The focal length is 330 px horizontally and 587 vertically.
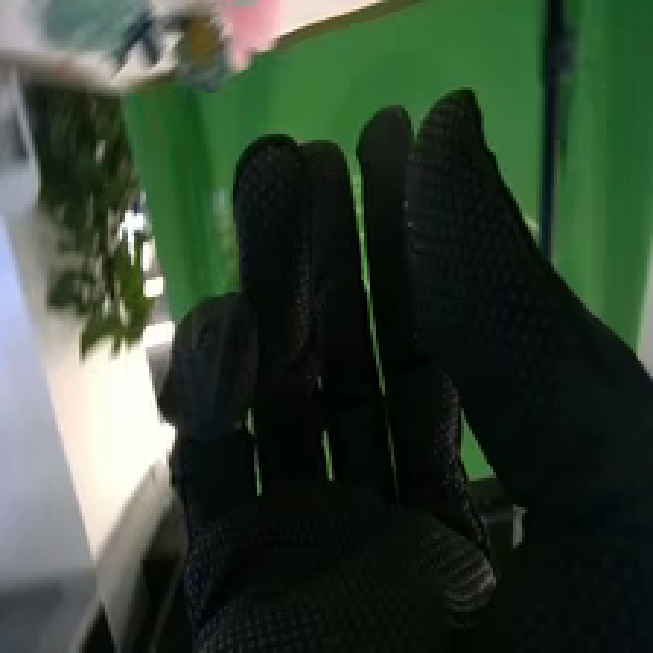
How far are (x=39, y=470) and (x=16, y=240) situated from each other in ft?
3.179

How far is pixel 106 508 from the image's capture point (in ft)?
8.987

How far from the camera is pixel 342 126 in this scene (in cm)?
120.9

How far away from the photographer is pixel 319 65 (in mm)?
1175

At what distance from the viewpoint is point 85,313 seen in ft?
8.299

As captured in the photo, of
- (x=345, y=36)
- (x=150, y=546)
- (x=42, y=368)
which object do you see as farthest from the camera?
(x=150, y=546)

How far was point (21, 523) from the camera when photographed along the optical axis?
8.188 feet

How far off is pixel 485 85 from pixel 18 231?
280.9cm

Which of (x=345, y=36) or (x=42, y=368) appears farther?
(x=42, y=368)

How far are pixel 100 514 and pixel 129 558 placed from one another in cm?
41.0

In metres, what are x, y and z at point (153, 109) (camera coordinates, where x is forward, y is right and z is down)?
(1.203, -0.649, -0.444)

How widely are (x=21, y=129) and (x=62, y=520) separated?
1617 millimetres

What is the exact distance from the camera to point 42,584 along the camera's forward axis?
2594 mm

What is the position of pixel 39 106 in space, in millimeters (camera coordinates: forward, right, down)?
(2169, -1926, -813)

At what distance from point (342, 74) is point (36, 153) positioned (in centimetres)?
221.9

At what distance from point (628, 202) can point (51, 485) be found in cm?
355.3

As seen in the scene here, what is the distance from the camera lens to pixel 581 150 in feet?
3.898

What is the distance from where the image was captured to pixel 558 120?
408mm

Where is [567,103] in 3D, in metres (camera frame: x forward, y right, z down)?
(1.168, 0.851, -0.444)

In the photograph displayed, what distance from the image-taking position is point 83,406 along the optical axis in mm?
2566

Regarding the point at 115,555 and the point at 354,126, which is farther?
the point at 115,555

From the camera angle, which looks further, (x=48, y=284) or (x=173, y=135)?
(x=48, y=284)

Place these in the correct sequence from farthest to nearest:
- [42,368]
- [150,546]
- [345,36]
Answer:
[150,546]
[42,368]
[345,36]
